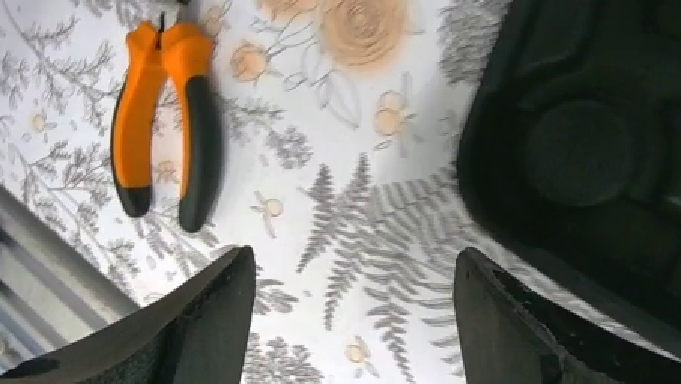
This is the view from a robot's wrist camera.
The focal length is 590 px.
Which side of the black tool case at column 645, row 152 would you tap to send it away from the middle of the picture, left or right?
left

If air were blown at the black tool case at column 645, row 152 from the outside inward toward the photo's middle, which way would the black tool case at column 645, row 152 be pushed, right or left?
left

